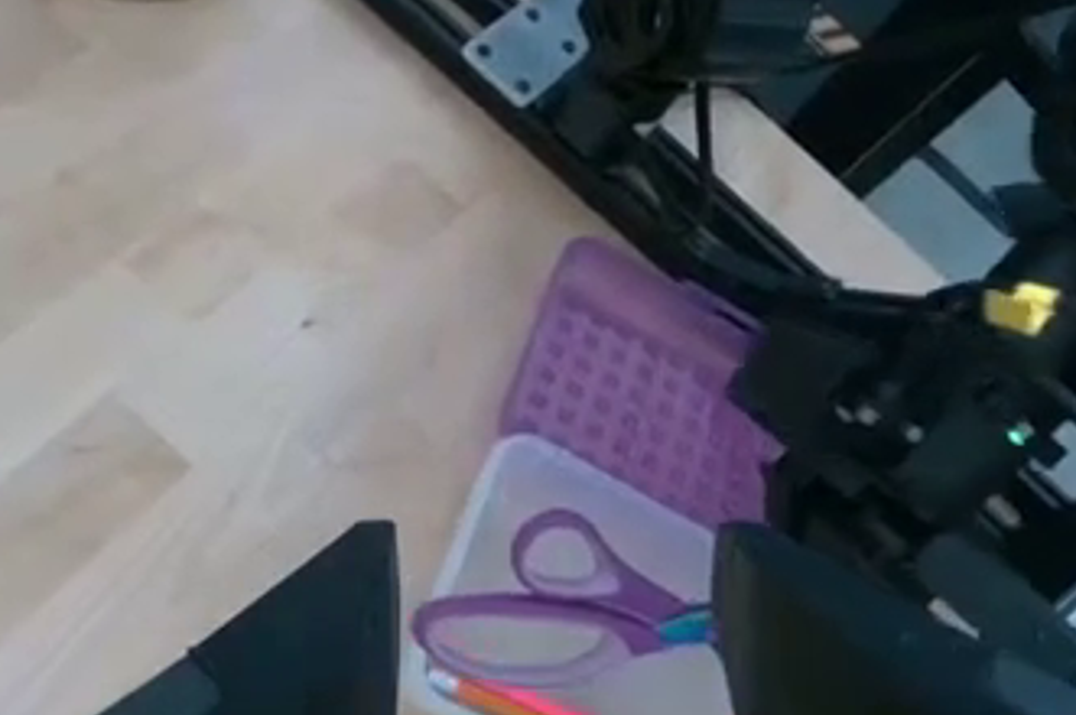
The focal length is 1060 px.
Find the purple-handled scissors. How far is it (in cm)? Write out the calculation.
Pixel: (606, 612)
Edge pixels: (529, 520), (580, 681)
Span in pixels = √((580 − 529)² + (681 − 520)²) = 169 px
True span ≈ 7.7 cm
Distance = focal length × true span ÷ span in pixels = 1060 × 7.7 ÷ 169 = 48.3 cm
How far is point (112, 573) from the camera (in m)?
0.42
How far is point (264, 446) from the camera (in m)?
0.47
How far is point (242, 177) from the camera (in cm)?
53.2
